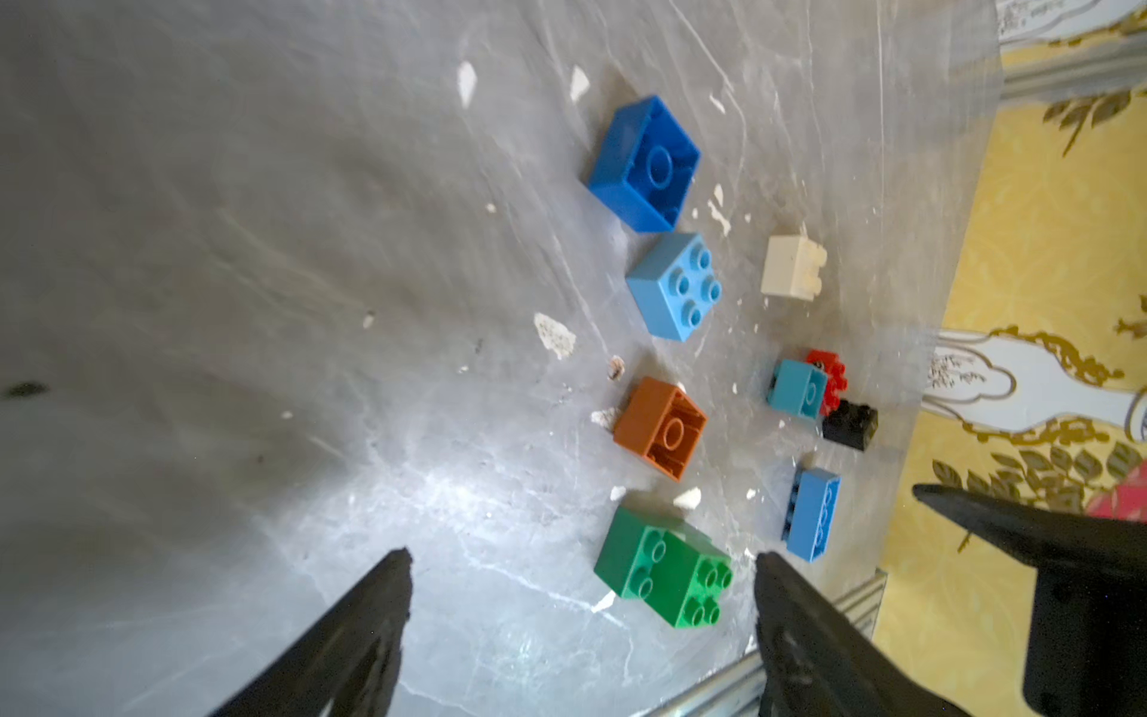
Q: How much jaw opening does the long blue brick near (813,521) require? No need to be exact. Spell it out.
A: four centimetres
